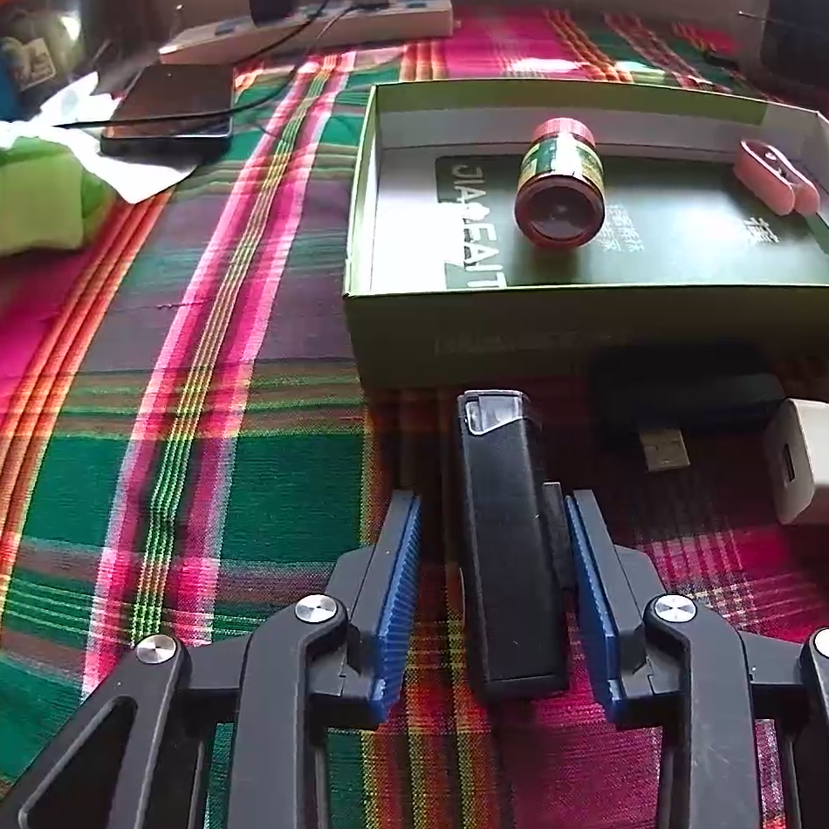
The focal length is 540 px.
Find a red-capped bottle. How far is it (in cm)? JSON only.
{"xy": [561, 184], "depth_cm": 17.1}
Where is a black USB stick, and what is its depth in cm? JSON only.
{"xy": [681, 386], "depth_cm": 14.0}
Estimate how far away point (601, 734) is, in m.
0.095
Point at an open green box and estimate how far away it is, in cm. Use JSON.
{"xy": [622, 319], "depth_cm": 13.8}
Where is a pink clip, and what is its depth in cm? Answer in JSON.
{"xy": [773, 177], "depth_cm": 21.5}
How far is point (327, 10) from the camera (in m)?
0.369
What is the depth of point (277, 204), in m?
0.212
